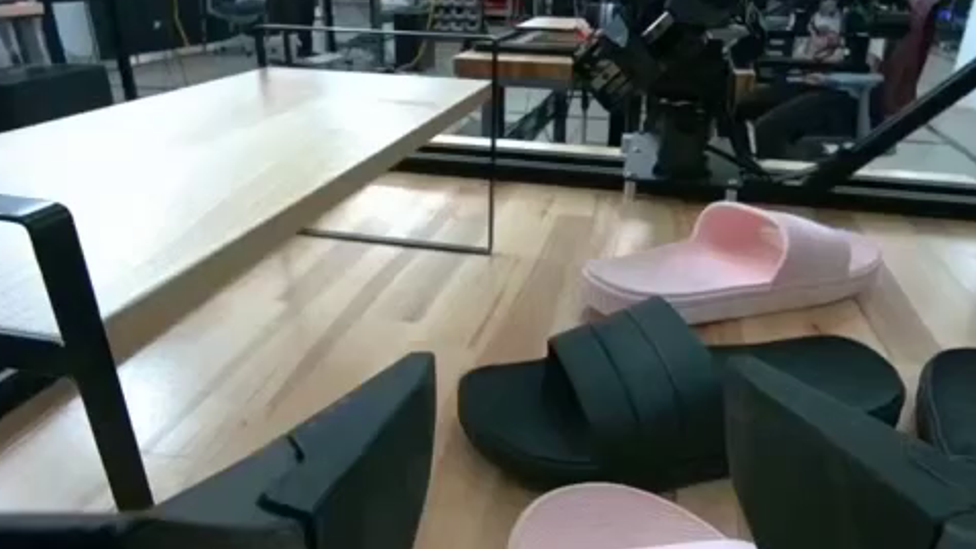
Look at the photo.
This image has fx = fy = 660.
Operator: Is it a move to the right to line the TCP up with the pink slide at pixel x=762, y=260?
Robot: yes
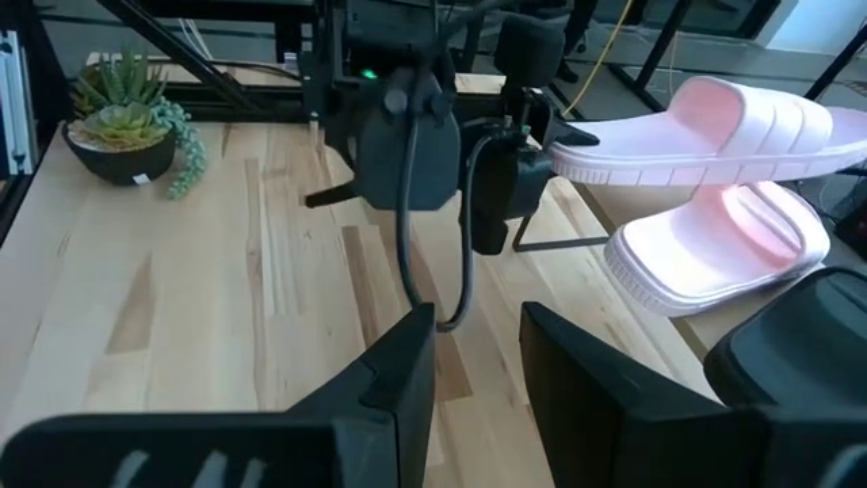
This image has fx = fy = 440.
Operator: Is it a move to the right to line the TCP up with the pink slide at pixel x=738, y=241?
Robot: yes
